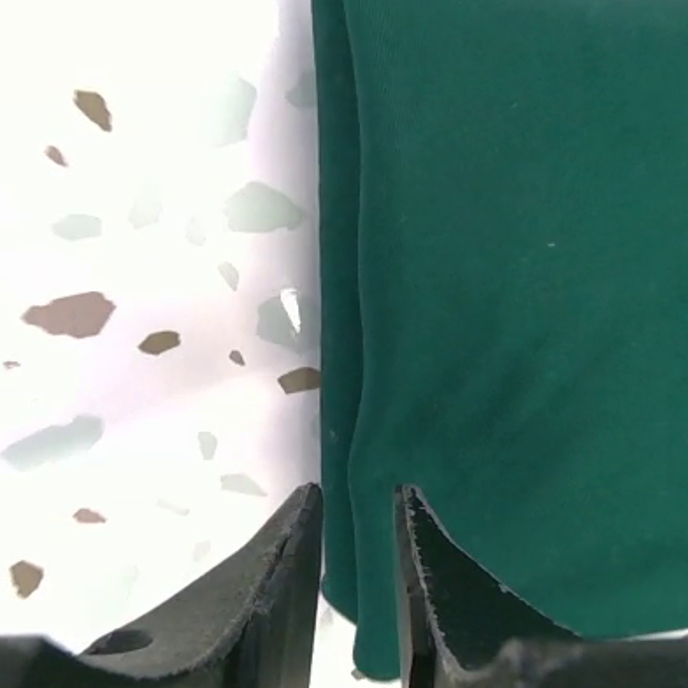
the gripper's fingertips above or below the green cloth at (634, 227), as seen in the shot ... Below.
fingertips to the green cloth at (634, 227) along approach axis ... 3.5in.
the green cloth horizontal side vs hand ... Right.
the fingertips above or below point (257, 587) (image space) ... Above.
